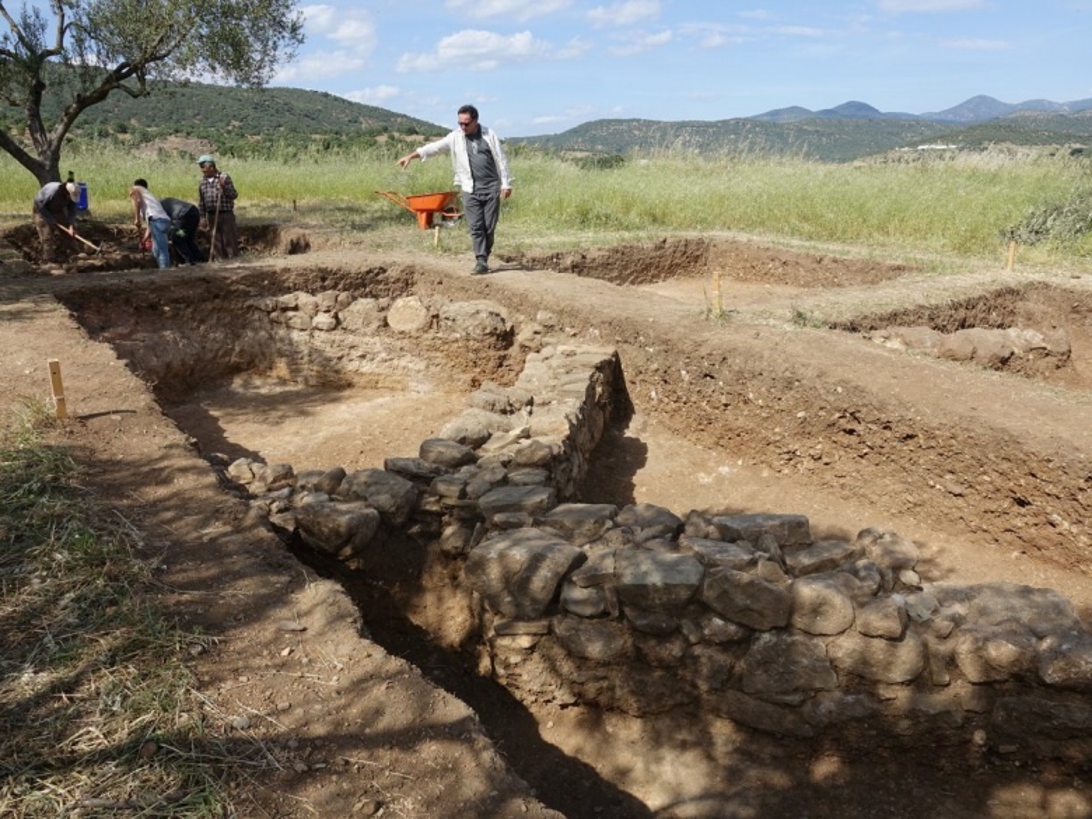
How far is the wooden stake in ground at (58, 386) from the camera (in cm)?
447.1
